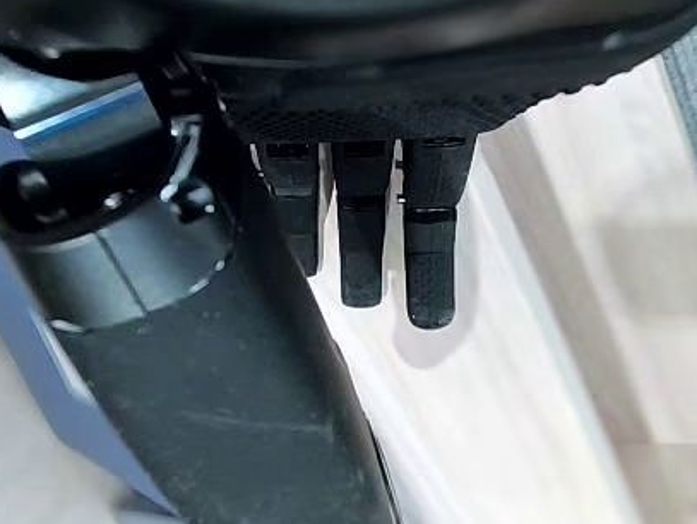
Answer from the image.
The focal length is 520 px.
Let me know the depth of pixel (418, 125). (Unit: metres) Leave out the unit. 0.077
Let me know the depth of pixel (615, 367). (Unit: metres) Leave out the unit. 0.565
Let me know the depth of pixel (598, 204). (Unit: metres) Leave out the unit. 0.507
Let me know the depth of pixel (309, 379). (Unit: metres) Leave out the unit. 0.063
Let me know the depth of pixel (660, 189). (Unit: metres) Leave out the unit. 0.489
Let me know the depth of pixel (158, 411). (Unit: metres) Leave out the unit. 0.059
